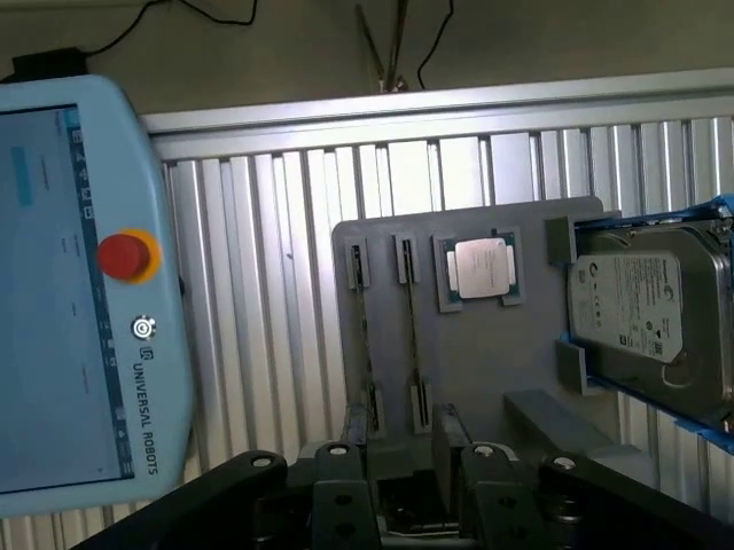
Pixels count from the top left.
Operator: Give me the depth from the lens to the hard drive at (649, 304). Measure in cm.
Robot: 24.8
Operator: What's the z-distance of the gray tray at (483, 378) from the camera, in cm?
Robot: 34.7
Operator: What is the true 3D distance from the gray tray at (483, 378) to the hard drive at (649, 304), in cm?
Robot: 13.5
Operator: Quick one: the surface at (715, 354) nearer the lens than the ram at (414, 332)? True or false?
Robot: true
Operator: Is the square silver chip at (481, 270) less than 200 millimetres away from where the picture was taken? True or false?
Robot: false
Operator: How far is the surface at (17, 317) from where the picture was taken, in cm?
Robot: 31.2
